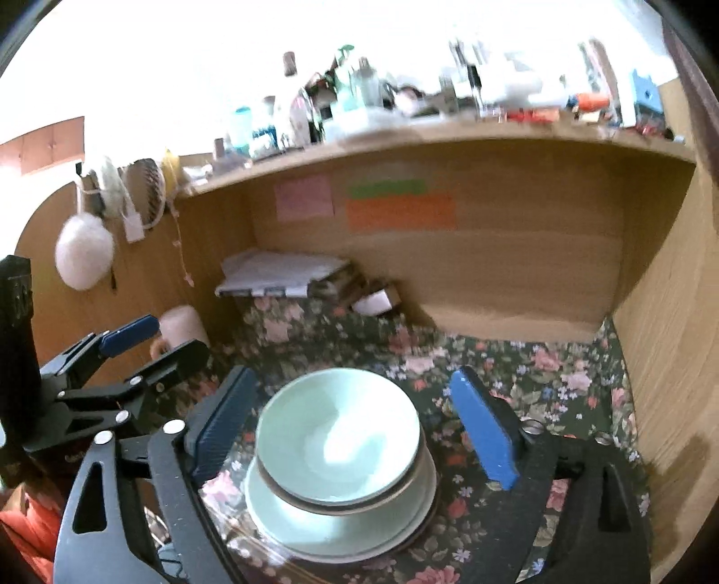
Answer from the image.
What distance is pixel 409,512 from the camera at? about 7.5 in
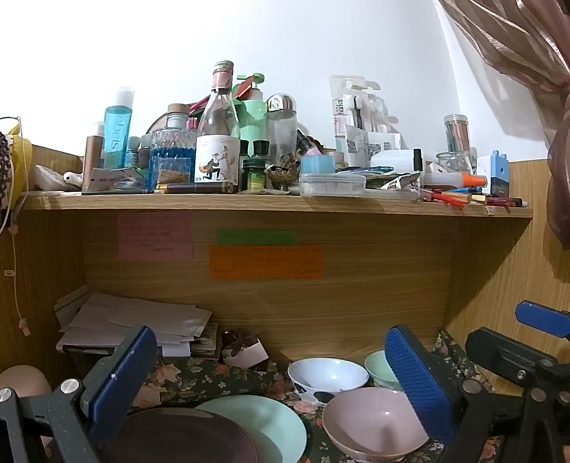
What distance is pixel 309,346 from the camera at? about 20.1 in
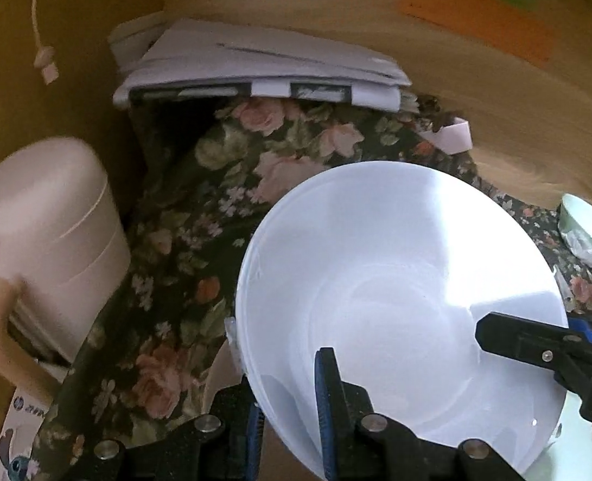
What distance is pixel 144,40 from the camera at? about 10.0 in
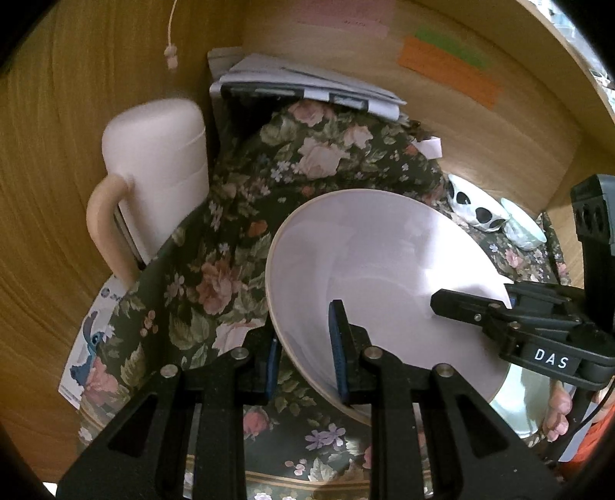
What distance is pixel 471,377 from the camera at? about 3.6 in
